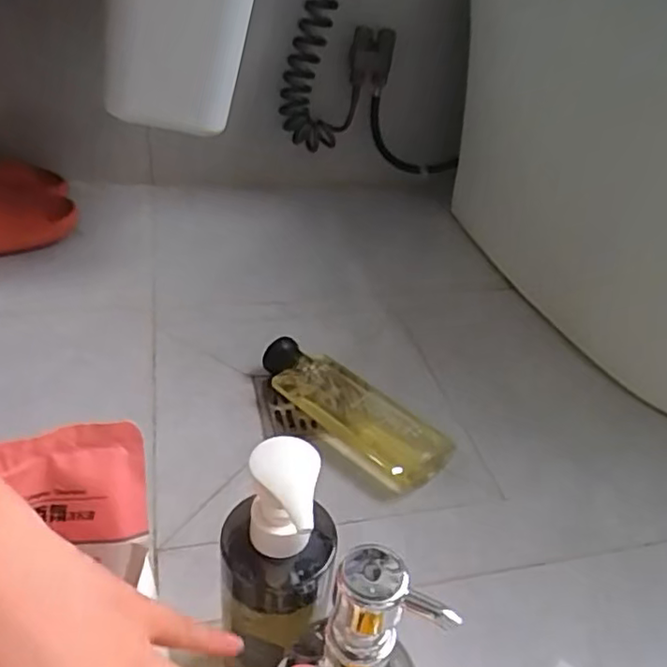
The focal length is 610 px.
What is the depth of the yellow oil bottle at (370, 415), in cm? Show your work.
Endpoints: (262, 355), (444, 466)
Real span ~ 20.6 cm
Span in the image = sqrt((444 - 262)**2 + (466 - 355)**2) = 213 px
Distance = focal length * real span / span in the image = 610 * 20.6 / 213 = 59.0 cm
